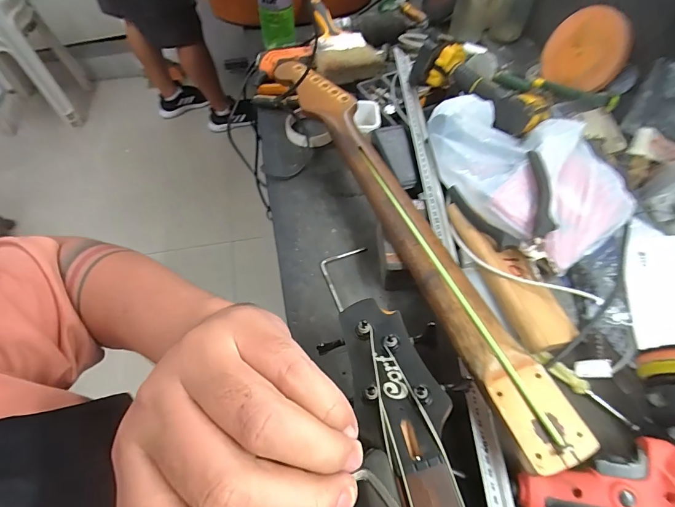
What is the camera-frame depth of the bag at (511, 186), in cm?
48.4
